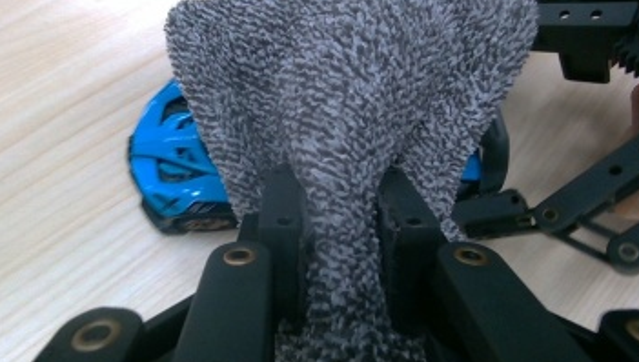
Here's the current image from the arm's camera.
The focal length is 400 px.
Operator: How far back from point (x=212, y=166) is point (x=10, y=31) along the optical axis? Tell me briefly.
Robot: About 1.2 in.
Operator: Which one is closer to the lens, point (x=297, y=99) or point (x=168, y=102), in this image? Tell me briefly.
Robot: Closer: point (x=297, y=99)
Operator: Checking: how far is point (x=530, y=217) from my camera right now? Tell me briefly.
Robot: 5.6 in or so.
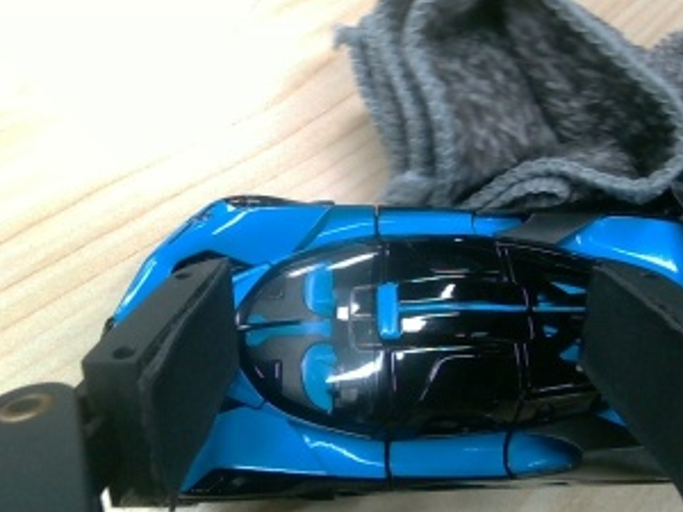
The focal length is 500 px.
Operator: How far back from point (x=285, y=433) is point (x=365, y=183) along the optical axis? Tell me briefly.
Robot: About 2.7 in.
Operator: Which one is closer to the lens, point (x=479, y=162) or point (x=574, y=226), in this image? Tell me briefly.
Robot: Closer: point (x=574, y=226)
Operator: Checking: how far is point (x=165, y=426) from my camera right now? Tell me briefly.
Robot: 2.6 in or so.
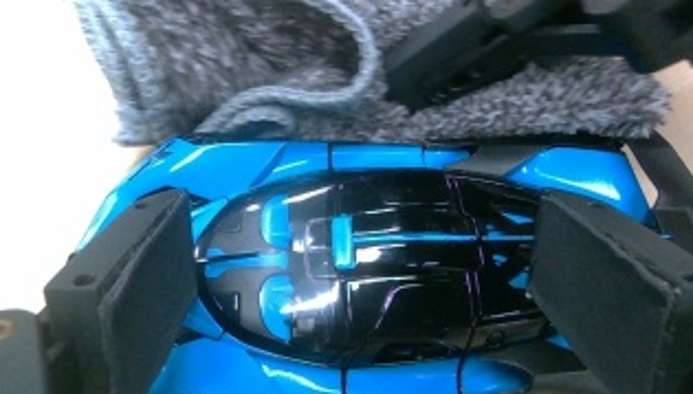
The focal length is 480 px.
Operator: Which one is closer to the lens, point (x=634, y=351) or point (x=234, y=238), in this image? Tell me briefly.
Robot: Closer: point (x=634, y=351)
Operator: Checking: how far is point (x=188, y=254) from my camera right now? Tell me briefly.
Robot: 3.4 in or so.
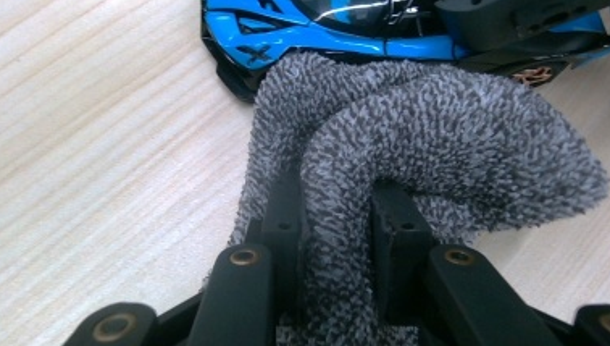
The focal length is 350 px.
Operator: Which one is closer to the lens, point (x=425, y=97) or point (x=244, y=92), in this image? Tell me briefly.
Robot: Closer: point (x=425, y=97)
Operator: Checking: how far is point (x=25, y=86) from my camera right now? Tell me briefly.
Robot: 5.0 in or so.
